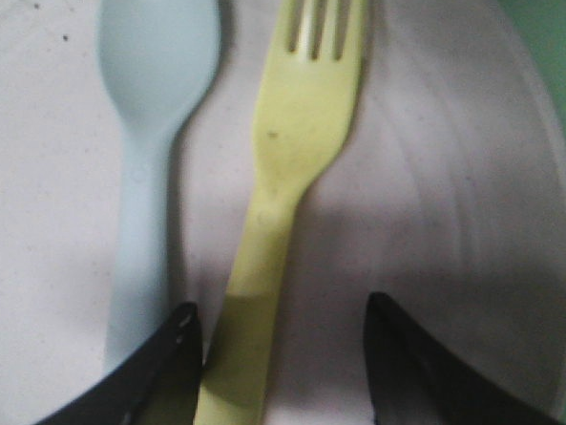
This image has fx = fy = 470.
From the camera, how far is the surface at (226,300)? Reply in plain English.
4.7 inches or so.

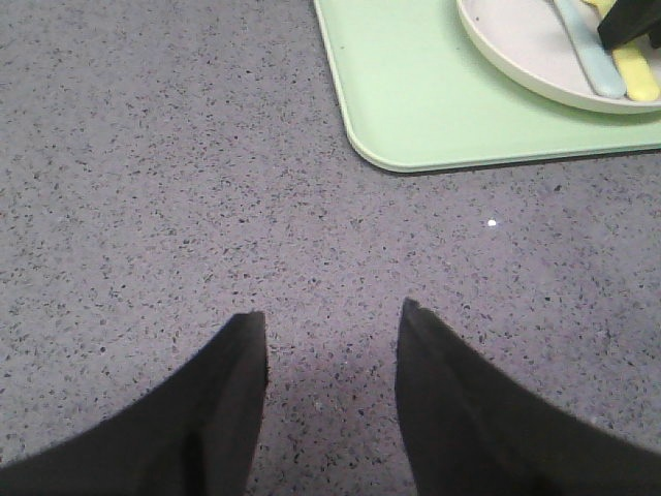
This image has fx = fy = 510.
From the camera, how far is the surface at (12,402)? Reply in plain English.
8.7 inches or so.

